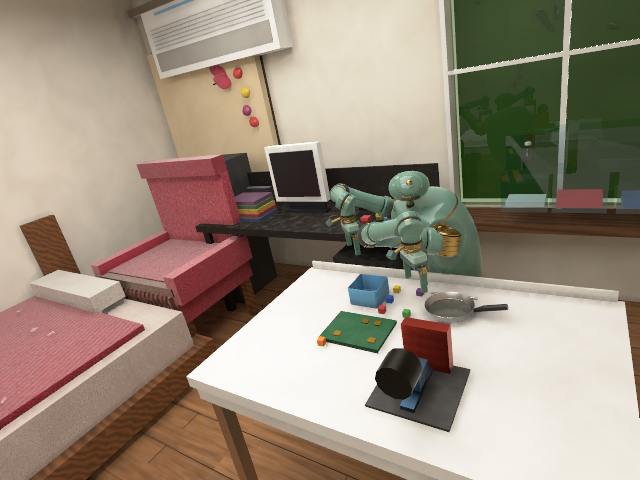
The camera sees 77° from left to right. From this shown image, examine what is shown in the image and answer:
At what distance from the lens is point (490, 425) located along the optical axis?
1.027 metres

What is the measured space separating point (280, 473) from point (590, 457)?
4.634ft

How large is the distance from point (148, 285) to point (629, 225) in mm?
2898

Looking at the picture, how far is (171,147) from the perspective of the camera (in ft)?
13.612

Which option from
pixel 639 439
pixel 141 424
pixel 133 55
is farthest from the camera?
pixel 133 55

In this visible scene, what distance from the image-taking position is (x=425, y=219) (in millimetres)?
1639

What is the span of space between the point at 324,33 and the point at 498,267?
6.970ft

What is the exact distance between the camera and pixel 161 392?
7.707 feet

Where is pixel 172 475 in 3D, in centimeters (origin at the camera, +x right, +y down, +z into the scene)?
(-73.4, 117.2, 199.3)

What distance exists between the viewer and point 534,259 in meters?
2.788

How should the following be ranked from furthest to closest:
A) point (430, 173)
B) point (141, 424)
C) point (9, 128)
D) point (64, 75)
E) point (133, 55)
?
1. point (133, 55)
2. point (64, 75)
3. point (9, 128)
4. point (430, 173)
5. point (141, 424)

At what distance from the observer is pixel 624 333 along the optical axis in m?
1.240

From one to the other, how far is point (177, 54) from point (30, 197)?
1663 mm

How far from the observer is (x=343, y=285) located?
183.8 cm

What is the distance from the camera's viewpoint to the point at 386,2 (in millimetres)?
2598

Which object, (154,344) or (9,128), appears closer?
(154,344)

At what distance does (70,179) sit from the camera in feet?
10.966

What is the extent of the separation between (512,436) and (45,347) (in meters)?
2.489

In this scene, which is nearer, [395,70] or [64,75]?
[395,70]

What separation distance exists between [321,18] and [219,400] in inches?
103.04

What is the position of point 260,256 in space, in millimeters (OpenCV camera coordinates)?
(-540, 150, 3630)

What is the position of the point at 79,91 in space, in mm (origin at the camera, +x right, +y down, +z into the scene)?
(-2021, -1248, 3364)

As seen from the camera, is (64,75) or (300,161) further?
(64,75)
